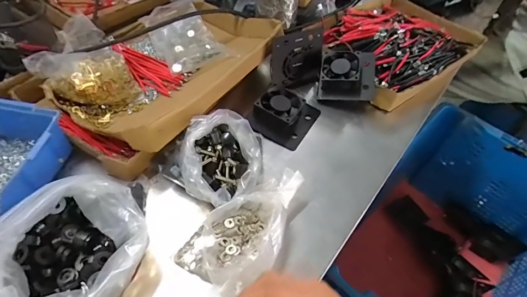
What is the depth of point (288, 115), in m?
0.467
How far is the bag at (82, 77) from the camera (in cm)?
46.5
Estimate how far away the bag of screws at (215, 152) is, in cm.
39.4
